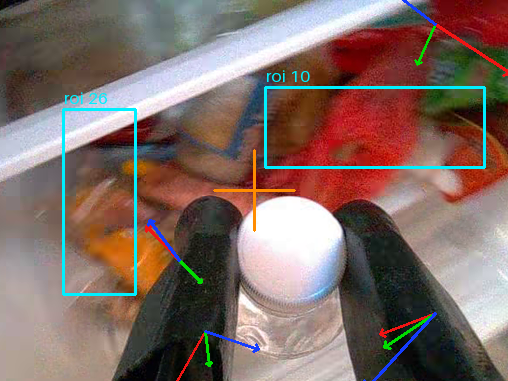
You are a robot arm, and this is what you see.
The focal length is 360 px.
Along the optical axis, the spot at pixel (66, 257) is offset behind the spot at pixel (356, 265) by 227 mm.
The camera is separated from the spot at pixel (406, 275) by 64 mm.
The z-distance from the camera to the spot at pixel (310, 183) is 361 mm.
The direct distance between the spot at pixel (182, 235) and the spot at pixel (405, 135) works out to 292 mm.
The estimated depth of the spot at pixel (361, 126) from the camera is 323 mm.
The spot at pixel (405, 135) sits 324 mm from the camera.
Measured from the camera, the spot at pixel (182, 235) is 85 mm away.
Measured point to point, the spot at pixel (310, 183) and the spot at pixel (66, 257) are 232 mm apart.
